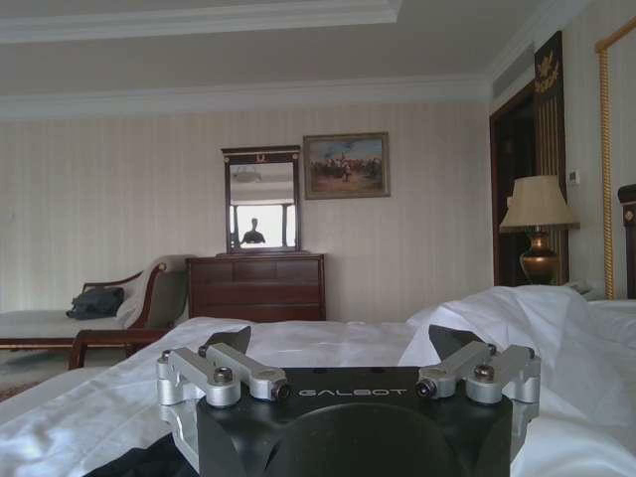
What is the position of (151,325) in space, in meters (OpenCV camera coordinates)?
(-1.348, 0.649, 3.124)

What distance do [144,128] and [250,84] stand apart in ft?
3.665

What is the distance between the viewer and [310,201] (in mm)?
3695

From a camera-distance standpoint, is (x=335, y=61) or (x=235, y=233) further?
(x=235, y=233)

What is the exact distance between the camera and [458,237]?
11.899ft

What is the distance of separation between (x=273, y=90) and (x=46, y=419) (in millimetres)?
3458

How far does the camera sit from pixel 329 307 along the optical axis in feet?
12.097

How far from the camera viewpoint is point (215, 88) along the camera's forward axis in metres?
3.710

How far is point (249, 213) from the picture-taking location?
3.677m

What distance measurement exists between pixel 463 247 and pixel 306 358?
285.6 cm

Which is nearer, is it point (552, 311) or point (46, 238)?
point (552, 311)

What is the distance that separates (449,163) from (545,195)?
1466 mm

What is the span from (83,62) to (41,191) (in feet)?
4.718

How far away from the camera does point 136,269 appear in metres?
3.761

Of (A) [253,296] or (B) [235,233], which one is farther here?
(B) [235,233]

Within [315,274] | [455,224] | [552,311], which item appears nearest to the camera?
[552,311]

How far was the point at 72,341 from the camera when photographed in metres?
3.009

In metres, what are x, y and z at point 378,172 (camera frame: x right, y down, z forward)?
(0.543, -0.673, 3.657)

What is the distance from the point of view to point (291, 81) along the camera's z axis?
3642 mm

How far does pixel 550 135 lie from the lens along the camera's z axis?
255.8 centimetres

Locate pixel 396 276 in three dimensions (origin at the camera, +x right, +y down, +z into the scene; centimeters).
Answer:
(71.0, 30.2, 365.7)

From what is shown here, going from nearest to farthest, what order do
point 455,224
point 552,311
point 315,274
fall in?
point 552,311 < point 315,274 < point 455,224

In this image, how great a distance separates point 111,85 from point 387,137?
258.8 cm
